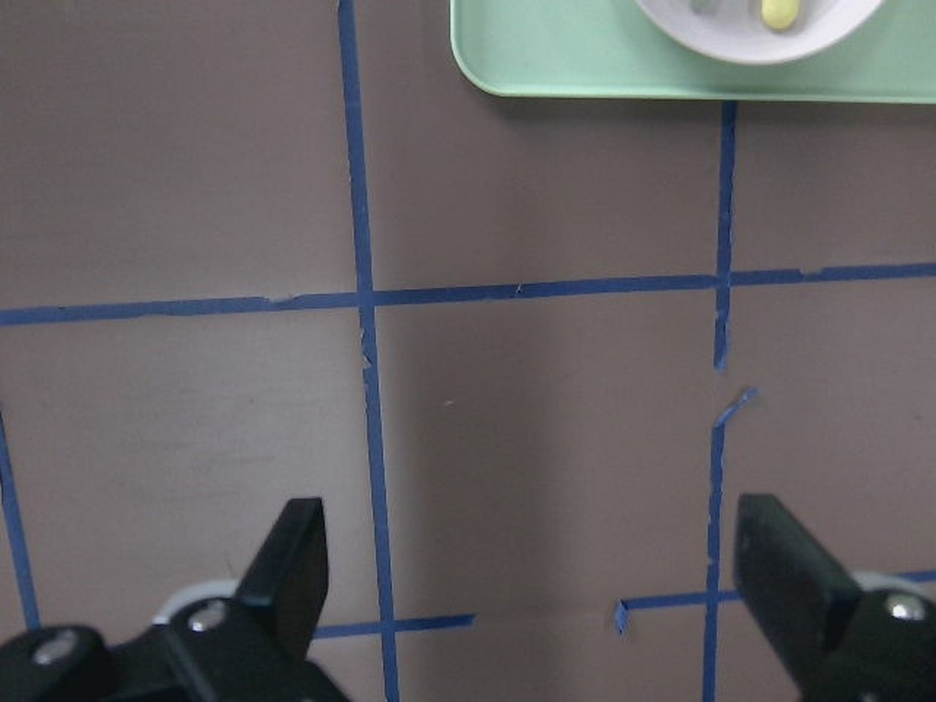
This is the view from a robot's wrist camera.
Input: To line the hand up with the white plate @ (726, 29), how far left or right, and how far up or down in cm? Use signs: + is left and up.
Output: (-13.6, 17.9)
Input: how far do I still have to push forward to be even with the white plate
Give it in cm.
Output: 31.6
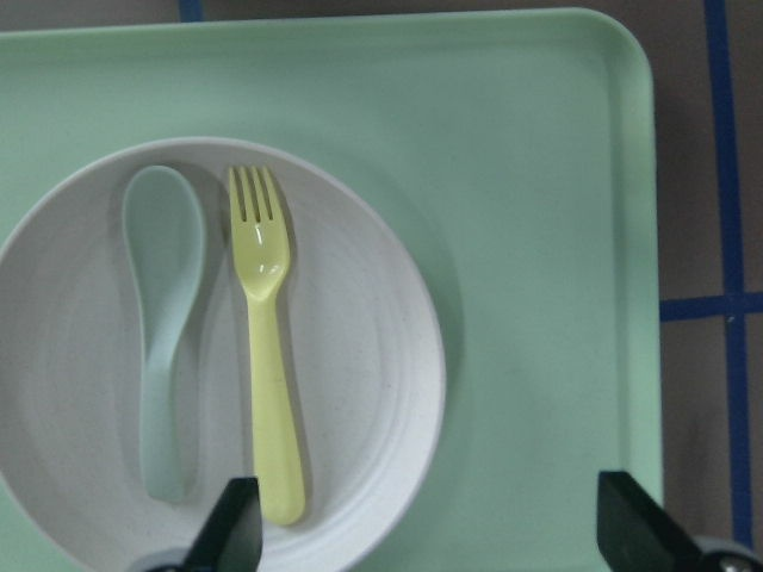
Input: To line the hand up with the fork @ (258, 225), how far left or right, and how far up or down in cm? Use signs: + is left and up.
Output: (6.7, 7.6)
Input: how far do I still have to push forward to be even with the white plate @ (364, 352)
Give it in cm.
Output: 9.4
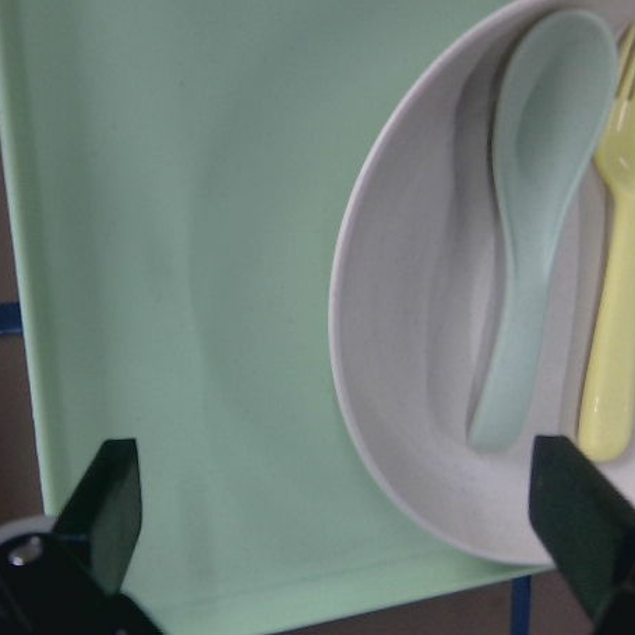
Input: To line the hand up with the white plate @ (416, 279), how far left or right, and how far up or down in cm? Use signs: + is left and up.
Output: (-3.1, 3.1)
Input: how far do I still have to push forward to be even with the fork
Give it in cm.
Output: 8.6
